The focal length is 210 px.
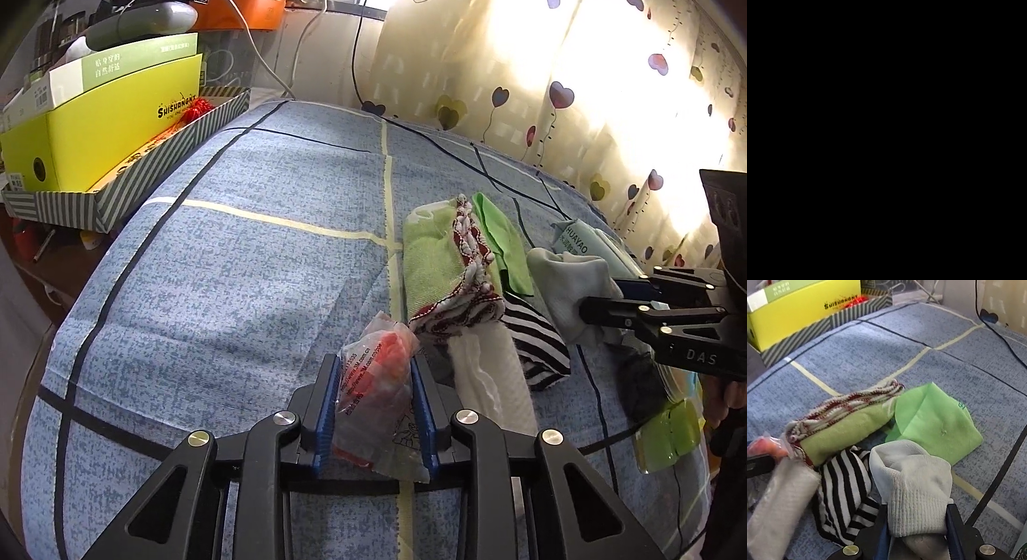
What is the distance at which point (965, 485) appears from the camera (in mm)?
164

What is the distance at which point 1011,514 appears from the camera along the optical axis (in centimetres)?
14.1

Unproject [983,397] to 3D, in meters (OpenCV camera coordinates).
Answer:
(0.113, -0.030, 0.228)

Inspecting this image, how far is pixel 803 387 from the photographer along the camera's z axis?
265mm

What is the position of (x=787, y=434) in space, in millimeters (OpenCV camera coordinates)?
(-83, 9, 159)

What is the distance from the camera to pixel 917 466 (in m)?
0.119

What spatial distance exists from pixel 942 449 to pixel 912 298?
1.598ft

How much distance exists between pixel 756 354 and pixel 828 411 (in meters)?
0.274

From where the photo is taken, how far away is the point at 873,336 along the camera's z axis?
0.332 meters

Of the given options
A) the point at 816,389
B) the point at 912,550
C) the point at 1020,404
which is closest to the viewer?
the point at 912,550

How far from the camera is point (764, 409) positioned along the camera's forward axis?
0.246 metres

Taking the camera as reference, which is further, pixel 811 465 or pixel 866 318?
pixel 866 318

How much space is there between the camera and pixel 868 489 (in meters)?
0.147

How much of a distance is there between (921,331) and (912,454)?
0.283 meters

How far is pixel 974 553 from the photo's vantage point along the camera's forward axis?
6.4cm

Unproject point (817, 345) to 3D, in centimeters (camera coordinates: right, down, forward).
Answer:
(-12.1, -13.2, 32.9)

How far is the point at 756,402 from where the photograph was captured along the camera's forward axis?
256 millimetres

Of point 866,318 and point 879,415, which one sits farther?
point 866,318

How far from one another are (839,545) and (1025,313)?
0.504 m

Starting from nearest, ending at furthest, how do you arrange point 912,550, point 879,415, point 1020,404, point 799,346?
point 912,550, point 879,415, point 1020,404, point 799,346

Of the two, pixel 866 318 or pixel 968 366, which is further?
pixel 866 318

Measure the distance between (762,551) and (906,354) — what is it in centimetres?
29.0

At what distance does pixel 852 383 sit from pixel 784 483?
15.1cm
